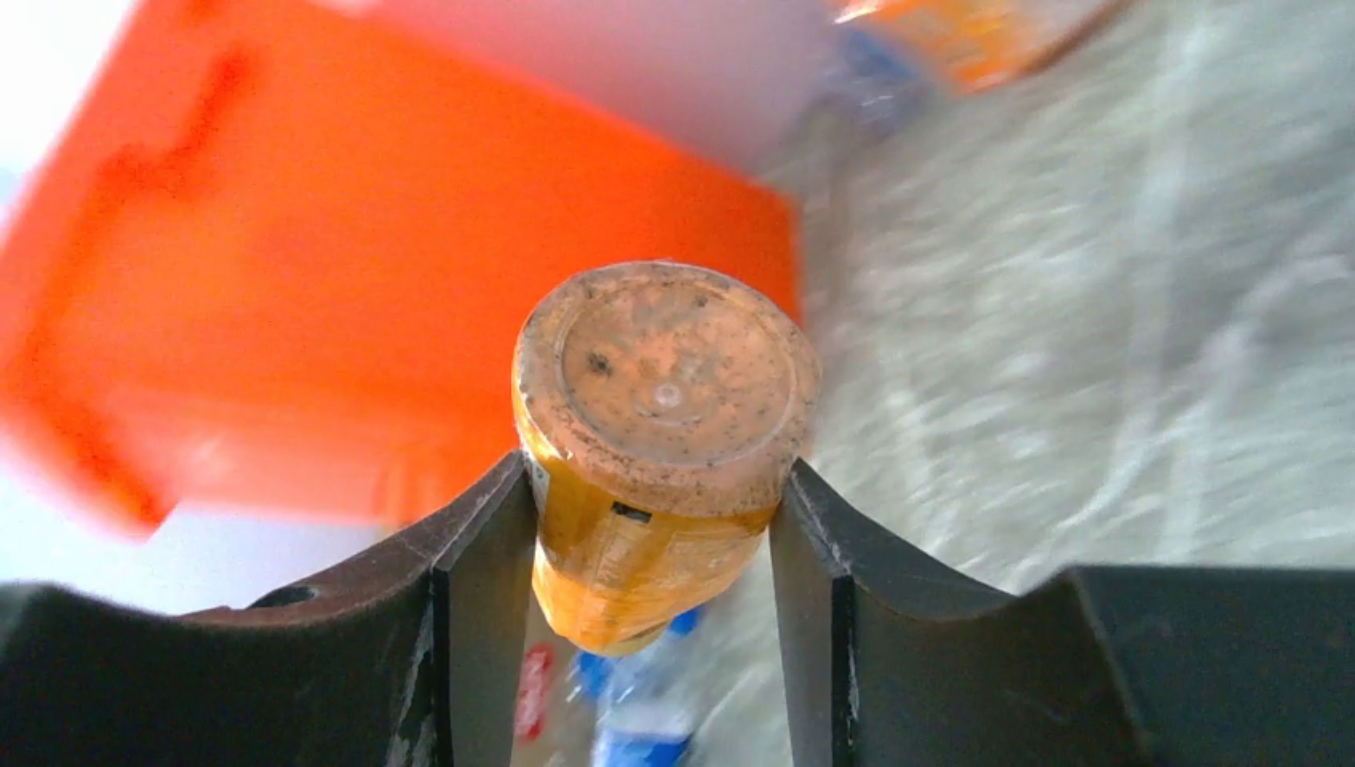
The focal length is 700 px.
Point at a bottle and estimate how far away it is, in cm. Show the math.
Position in the image: (665, 366)
Opposite edges: (531, 468), (808, 438)
Size in pixels = √((808 − 531)² + (468 − 438)²) = 279 px
Actual size ≈ 5.0 cm
Depth = focal length × actual size ÷ size in pixels = 700 × 5.0 ÷ 279 = 12.5 cm
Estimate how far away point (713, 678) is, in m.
0.463
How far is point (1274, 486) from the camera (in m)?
0.197
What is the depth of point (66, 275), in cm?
27.1
